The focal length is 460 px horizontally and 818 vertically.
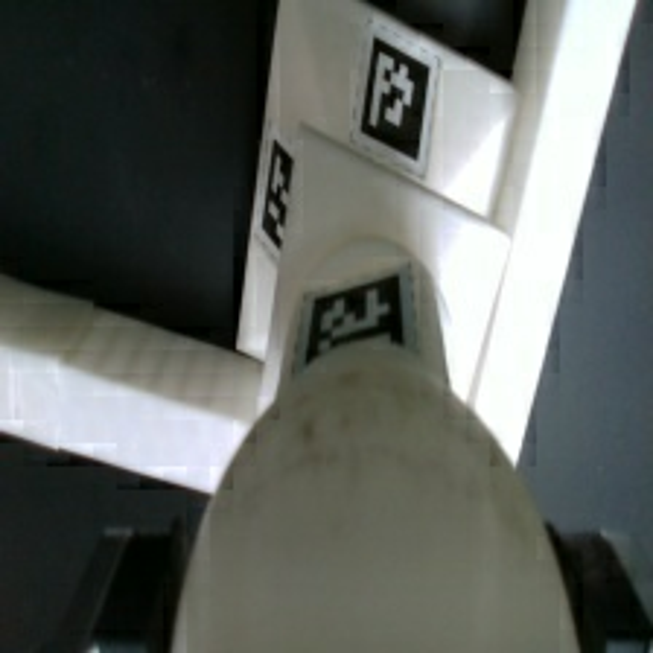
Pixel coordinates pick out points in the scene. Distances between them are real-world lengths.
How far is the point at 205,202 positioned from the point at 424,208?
9.9 cm

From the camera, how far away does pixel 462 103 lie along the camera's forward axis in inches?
6.34

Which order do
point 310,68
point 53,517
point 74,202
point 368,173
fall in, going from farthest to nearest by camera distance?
1. point 53,517
2. point 74,202
3. point 310,68
4. point 368,173

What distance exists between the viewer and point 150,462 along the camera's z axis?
6.96 inches

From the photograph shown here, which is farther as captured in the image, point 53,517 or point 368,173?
point 53,517

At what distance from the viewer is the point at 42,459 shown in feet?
0.695

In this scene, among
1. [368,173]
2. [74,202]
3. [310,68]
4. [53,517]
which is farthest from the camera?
[53,517]

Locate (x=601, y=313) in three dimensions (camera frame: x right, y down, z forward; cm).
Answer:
(11.3, -0.2, 19.4)

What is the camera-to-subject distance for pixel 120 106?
174mm

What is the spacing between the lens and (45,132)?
0.176 meters

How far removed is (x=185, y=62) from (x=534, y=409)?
166mm

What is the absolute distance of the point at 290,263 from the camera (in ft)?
0.399

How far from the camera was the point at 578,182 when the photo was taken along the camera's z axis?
0.150 metres

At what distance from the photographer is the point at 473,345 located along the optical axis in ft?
0.414

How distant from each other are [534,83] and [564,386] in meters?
0.084

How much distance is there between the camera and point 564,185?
151mm

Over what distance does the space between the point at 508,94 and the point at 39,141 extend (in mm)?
175

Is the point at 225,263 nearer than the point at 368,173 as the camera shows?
No

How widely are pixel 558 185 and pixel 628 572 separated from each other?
3.44 inches

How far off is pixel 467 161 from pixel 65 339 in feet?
0.503

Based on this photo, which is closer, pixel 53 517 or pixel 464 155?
pixel 464 155

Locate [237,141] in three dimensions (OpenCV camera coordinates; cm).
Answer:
(-3.6, -3.9, 17.7)

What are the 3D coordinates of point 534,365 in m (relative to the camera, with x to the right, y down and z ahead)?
(0.073, 0.009, 0.166)
